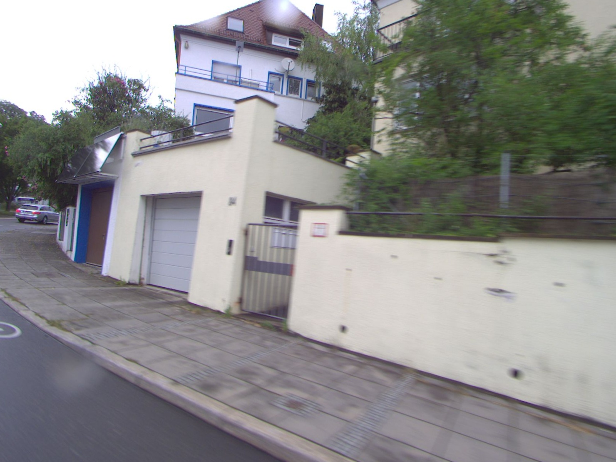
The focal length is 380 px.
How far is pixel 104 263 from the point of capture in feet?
30.9

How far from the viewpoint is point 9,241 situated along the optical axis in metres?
14.5

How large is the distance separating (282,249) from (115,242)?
15.3 feet

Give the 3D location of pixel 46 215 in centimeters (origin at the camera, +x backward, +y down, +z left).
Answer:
(-2927, -117, 2036)

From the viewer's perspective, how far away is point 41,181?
42.0 ft

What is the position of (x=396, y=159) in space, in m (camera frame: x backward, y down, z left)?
(-7.07, -1.25, -1.63)

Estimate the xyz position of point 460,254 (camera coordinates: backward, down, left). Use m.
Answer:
(-4.59, 0.27, -1.83)

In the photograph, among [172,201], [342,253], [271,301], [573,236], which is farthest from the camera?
[172,201]

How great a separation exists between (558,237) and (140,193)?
26.6 feet

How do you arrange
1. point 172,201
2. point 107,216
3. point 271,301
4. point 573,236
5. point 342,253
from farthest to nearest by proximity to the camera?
point 107,216 > point 172,201 > point 271,301 > point 342,253 > point 573,236

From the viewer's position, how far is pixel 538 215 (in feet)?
14.9

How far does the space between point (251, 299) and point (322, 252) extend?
192 centimetres

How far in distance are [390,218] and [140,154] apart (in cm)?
645

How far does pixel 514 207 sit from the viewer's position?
15.5ft

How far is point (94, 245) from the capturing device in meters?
11.3

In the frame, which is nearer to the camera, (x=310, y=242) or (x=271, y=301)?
(x=310, y=242)

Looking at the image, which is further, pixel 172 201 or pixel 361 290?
pixel 172 201

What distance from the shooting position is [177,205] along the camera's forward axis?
336 inches

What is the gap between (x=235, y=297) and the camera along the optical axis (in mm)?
6473

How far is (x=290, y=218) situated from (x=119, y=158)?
5.07m

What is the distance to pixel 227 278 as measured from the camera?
652cm

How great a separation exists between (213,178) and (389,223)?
3538 millimetres

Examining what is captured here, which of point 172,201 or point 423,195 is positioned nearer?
point 423,195
